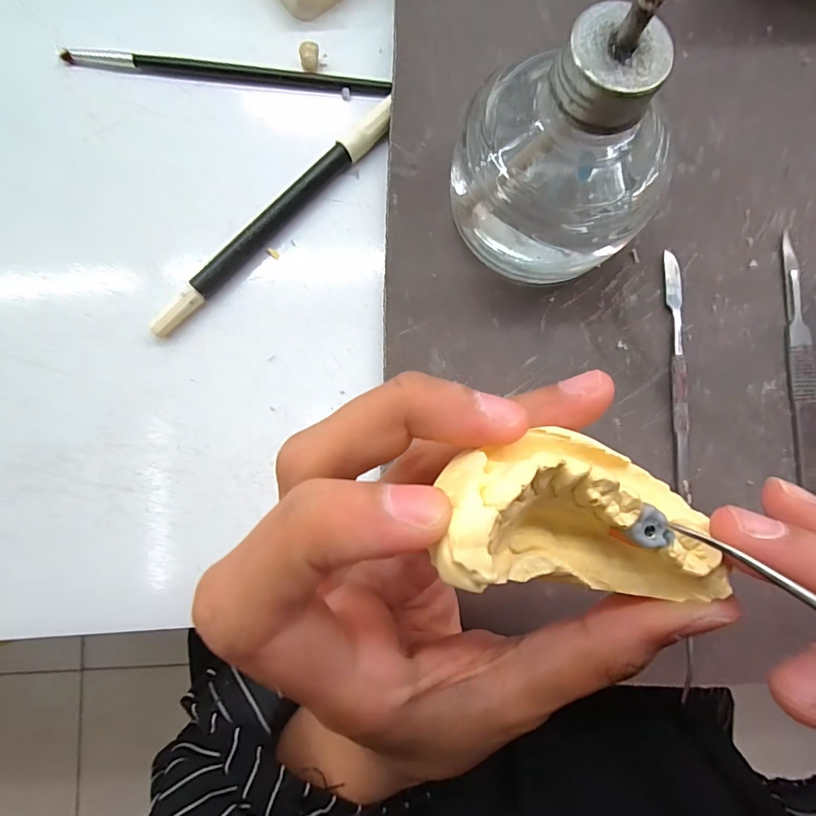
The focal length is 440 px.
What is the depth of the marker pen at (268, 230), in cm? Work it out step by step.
Opposite edges: (149, 331), (391, 108)
Actual size across the view ~ 13.6 cm
Apparent size = sqrt((391 - 149)**2 + (331 - 108)**2) = 329 px
Distance = focal length * actual size / apparent size = 440 * 13.6 / 329 = 18.2 cm
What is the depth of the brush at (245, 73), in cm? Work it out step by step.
Opposite edges: (59, 54), (391, 89)
Actual size across the view ~ 14.5 cm
Apparent size = sqrt((391 - 59)**2 + (89 - 54)**2) = 334 px
Distance = focal length * actual size / apparent size = 440 * 14.5 / 334 = 19.1 cm
